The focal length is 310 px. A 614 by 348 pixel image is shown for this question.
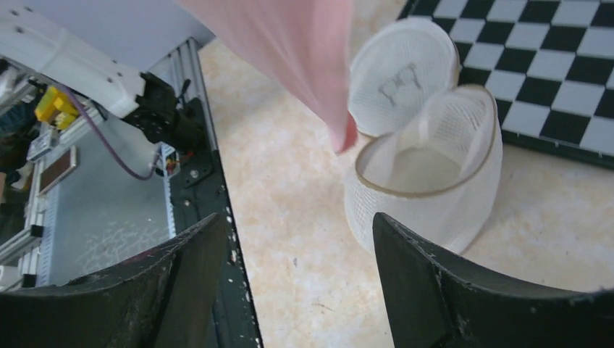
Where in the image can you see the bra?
[289,43]

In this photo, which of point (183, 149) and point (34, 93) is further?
point (34, 93)

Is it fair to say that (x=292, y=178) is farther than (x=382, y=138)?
Yes

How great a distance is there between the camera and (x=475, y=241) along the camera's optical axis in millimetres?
340

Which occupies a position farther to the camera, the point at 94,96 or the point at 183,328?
the point at 94,96

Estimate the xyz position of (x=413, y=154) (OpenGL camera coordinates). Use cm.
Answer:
(12.8, 2.6, -37.5)

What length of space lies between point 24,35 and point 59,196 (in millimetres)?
529

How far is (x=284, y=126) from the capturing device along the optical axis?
52.5 centimetres

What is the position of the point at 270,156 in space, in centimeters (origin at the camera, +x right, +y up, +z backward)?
(-6.1, 3.1, -51.5)

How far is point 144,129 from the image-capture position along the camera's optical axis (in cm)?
50.6

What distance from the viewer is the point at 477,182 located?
26.6 centimetres

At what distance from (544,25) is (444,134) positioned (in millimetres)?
187

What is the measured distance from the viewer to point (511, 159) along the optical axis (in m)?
0.353

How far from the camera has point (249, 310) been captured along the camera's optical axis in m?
0.431

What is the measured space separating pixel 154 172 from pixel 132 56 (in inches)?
12.99

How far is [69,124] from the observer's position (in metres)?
0.883

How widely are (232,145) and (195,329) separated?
1.576ft

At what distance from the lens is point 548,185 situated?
32.8 cm
